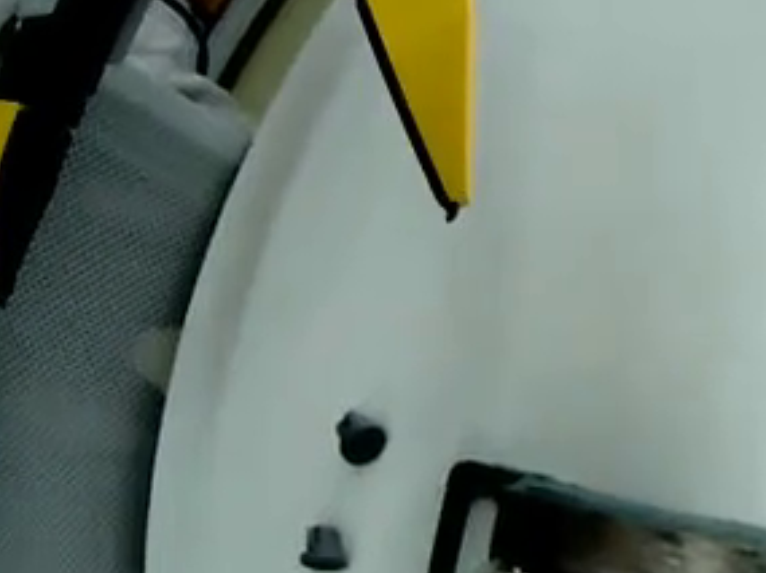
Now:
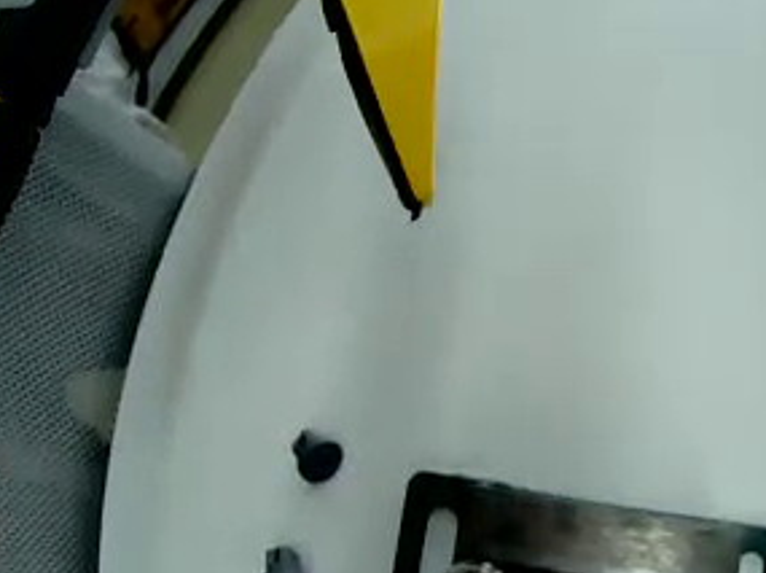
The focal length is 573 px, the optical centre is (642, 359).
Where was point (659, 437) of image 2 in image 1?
[710, 439]
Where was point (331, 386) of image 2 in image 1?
[378, 369]
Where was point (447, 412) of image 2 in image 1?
[494, 401]
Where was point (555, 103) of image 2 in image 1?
[618, 78]
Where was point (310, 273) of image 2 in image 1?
[361, 252]
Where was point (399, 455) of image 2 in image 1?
[442, 442]
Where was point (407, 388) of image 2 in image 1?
[454, 374]
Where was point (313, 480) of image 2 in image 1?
[355, 462]
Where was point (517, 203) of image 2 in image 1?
[575, 184]
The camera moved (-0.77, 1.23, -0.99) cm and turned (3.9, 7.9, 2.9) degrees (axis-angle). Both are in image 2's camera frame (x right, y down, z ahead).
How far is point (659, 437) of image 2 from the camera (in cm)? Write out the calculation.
Match in image 1: (710, 439)
Lens distortion: small
Corrected for the turn = (710, 439) rotated by (-3.9, -7.9, -2.9) degrees = (636, 477)
Parallax in y = 477 - 437 = 40 px
Pixels from centre = 477 - 359 = 118 px
Depth = (focal length * move down - pixels from centre * move ahead) / parallax = (573 * 1.23 - 118 * (-0.99)) / 40 = (704.79 - (-116.82)) / 40 = 821.61 / 40 = 20.5 cm
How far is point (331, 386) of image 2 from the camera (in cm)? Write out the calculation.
Match in image 1: (378, 369)
Lens distortion: too large to triangulate
Depth by eye ~ 19.5 cm
